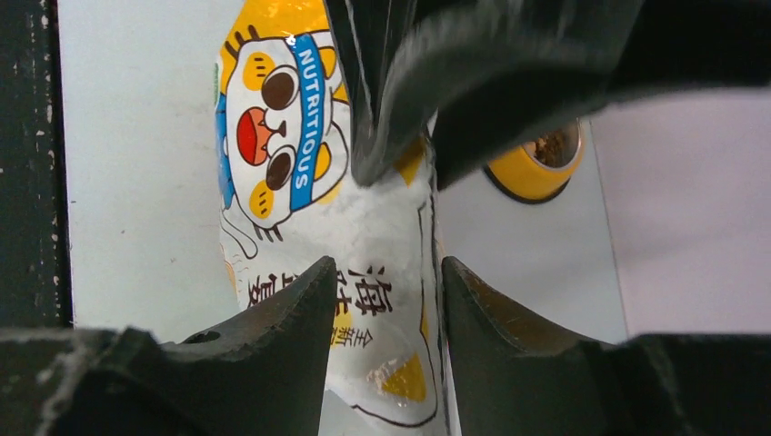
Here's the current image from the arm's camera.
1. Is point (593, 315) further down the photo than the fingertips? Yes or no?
yes
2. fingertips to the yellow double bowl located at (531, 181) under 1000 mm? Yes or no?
yes
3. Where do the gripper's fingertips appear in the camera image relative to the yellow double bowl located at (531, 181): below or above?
below
